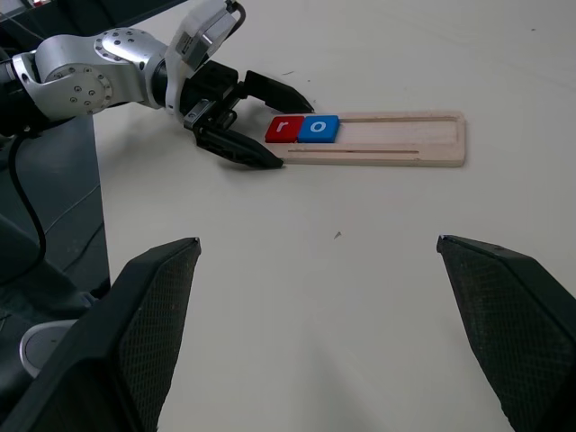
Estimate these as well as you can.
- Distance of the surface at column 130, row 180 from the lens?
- Relative to the camera, the surface at column 130, row 180 sits at a depth of 361 millimeters.
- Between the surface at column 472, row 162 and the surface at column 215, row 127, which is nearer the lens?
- Of the surface at column 215, row 127 and the surface at column 472, row 162, the camera is closer to the surface at column 472, row 162.
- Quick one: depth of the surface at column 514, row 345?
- The surface at column 514, row 345 appears at a camera distance of 70 millimeters.
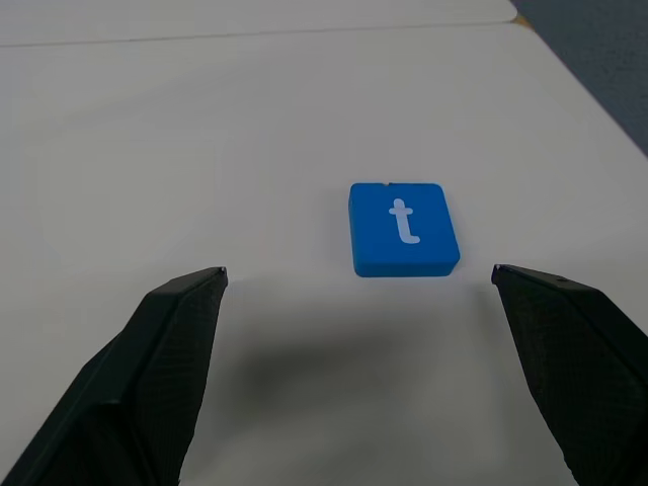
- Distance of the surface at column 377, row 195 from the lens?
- Relative to the camera, the surface at column 377, row 195 sits at a depth of 127 millimeters.
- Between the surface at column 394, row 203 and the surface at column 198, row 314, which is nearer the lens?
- Of the surface at column 198, row 314 and the surface at column 394, row 203, the camera is closer to the surface at column 198, row 314.
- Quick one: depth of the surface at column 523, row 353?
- The surface at column 523, row 353 appears at a camera distance of 89 millimeters.
